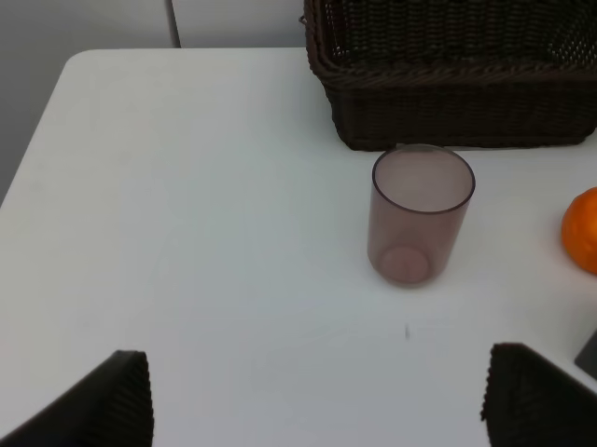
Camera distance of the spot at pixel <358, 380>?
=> 15.3 inches
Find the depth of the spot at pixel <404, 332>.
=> 16.3 inches
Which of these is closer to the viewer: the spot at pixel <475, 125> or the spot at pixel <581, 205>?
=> the spot at pixel <581, 205>
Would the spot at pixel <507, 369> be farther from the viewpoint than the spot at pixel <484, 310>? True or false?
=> false
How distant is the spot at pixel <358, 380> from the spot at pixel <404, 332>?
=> 2.0 inches
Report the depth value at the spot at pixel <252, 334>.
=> 16.2 inches
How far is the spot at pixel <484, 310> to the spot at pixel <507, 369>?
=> 13.0 inches
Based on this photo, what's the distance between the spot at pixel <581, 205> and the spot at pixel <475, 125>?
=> 4.6 inches
